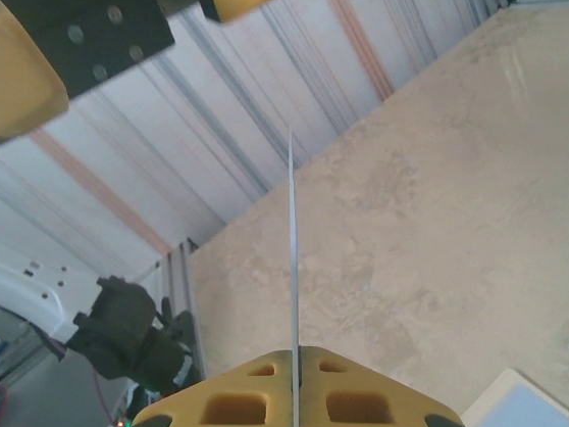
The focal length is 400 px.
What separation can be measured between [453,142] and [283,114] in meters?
0.325

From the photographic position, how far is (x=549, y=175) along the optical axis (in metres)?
0.388

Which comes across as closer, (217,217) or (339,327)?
(339,327)

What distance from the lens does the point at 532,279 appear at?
1.065ft

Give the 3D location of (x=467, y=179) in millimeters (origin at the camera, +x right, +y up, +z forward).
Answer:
(209, 39, 452)

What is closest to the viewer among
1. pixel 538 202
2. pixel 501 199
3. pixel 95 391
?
pixel 538 202

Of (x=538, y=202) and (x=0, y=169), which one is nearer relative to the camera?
(x=538, y=202)

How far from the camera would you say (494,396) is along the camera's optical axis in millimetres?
278

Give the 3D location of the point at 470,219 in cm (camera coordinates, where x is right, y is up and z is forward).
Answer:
(19.3, -0.6, 40.9)

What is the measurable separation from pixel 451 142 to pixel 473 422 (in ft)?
1.153

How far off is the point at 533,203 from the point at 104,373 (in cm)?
47.2

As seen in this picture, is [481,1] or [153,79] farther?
[481,1]

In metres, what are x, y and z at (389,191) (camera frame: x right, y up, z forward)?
(0.136, 0.028, 0.520)

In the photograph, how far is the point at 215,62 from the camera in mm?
669

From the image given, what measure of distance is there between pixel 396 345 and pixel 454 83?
0.443 meters

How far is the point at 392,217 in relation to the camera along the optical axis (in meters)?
0.483

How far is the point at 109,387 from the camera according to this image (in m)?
0.583

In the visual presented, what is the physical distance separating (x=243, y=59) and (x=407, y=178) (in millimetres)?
350

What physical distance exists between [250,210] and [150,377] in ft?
1.094

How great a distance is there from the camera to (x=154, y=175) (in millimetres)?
719

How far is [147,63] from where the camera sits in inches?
25.27

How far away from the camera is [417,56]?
75.7cm

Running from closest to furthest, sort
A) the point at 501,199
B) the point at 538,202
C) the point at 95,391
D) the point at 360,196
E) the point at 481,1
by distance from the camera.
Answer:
the point at 538,202
the point at 501,199
the point at 360,196
the point at 95,391
the point at 481,1
